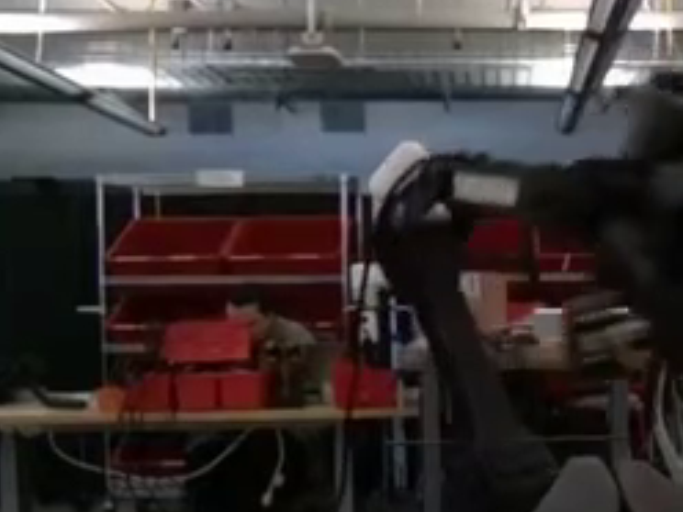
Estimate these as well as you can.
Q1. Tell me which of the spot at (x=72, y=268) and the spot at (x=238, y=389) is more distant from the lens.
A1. The spot at (x=72, y=268) is further.

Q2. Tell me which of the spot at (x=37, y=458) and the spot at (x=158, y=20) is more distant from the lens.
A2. The spot at (x=158, y=20) is further.

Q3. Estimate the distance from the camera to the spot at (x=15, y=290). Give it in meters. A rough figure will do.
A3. Maybe 4.5 metres.

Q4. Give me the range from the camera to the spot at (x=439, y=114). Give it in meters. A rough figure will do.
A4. Close to 5.0 metres.

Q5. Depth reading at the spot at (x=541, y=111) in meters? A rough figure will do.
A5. Its depth is about 4.9 metres.

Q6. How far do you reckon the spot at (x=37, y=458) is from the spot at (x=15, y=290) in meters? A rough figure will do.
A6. Roughly 1.0 metres.

